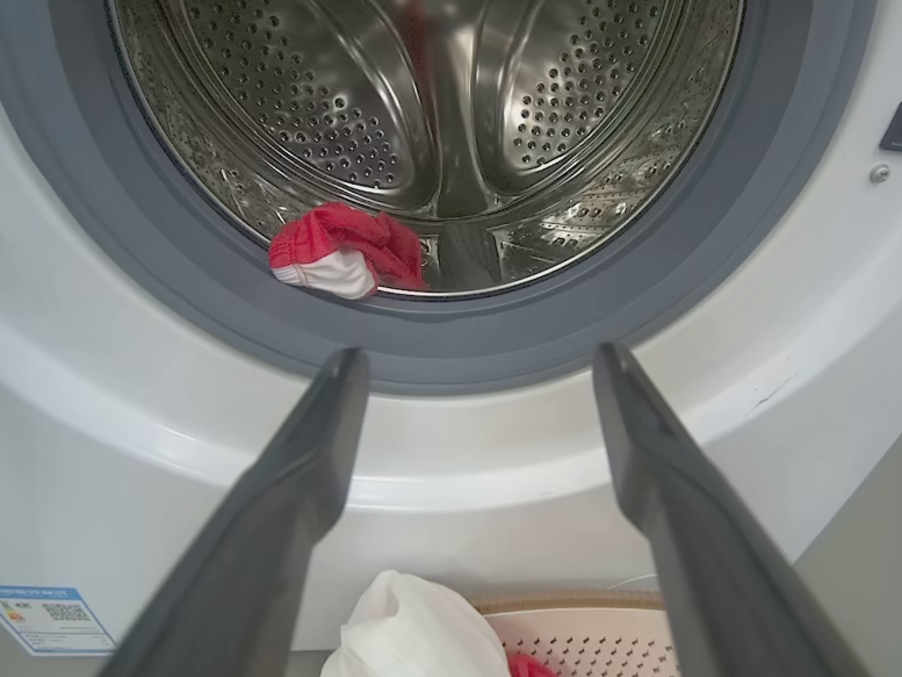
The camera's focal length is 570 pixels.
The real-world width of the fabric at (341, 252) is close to 53 mm.
